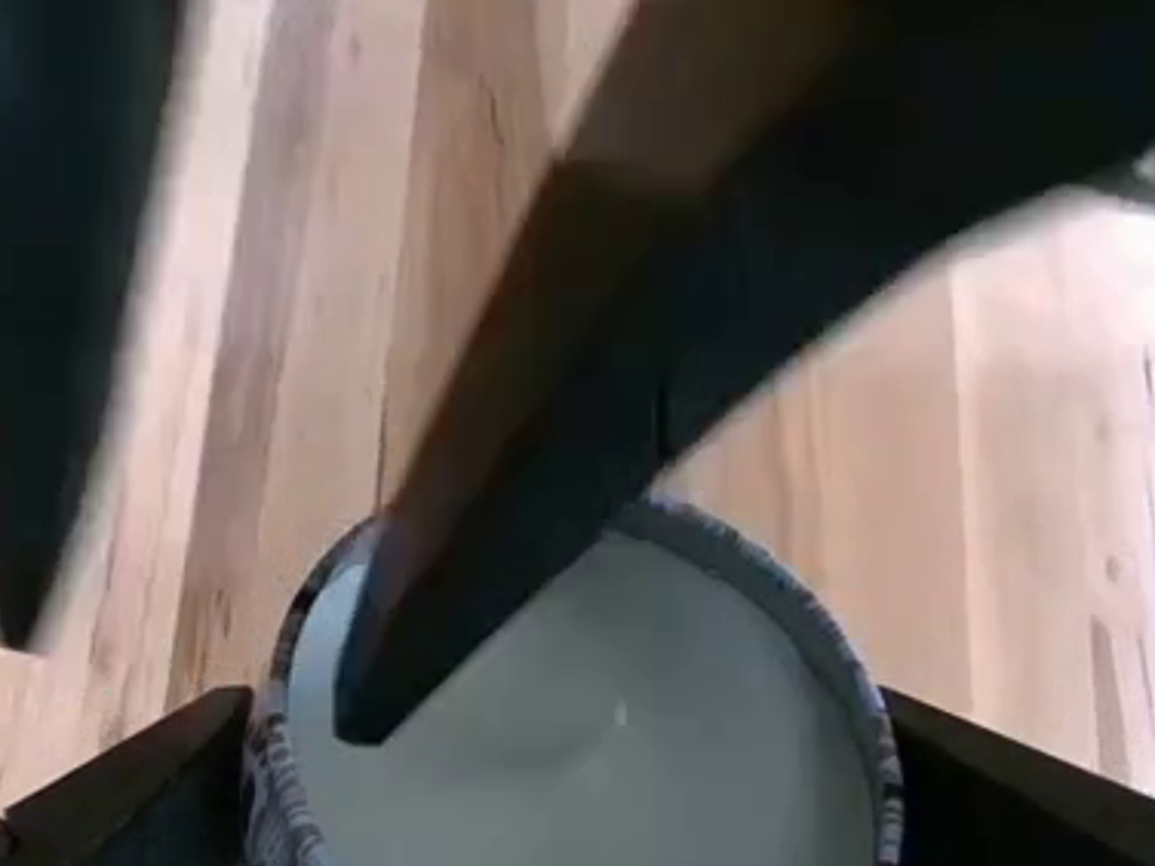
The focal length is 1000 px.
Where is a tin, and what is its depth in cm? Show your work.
Position in the image: (609, 766)
Edge pixels: (250, 801), (901, 801)
Apparent size = 901 - 250 = 651 px
Real size ≈ 5.7 cm
Distance = focal length · real size / apparent size = 1000 · 5.7 / 651 = 8.8 cm
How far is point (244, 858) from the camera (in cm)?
9.7
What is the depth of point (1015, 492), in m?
0.308
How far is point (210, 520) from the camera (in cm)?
24.7
